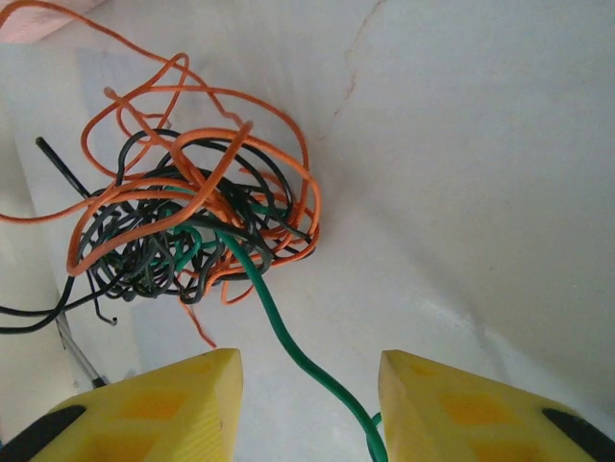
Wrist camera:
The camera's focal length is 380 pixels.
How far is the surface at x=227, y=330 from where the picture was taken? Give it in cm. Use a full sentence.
Looking through the camera, the surface at x=227, y=330 is about 20.3 centimeters away.
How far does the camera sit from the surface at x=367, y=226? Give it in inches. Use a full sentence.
The surface at x=367, y=226 is at a depth of 4.6 inches.
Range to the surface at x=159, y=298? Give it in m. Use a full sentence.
In this image, the depth of the surface at x=159, y=298 is roughly 0.264 meters.
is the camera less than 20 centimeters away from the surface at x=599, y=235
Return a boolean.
true
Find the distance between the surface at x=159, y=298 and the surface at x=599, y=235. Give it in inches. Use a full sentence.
The 3D distance between the surface at x=159, y=298 and the surface at x=599, y=235 comes to 10.0 inches.
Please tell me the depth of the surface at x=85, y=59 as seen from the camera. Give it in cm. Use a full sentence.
In camera coordinates, the surface at x=85, y=59 has a depth of 24.4 centimeters.
